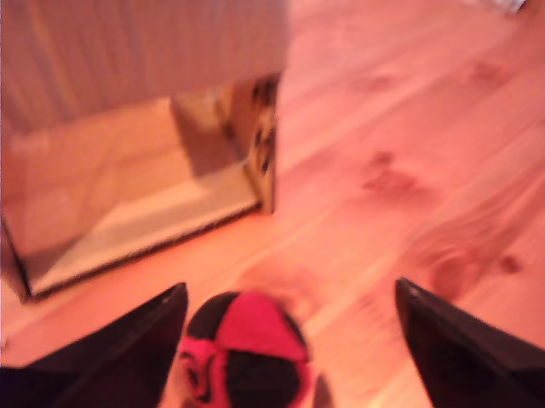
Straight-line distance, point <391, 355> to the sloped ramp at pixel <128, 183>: 17.0 centimetres.
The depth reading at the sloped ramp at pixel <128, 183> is 22.7 centimetres.
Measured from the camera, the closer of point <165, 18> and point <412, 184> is point <165, 18>.
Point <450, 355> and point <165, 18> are 13.0 centimetres apart.
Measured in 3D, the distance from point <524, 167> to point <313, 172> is 14.2 centimetres.
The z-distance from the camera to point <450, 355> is 9.3 centimetres.
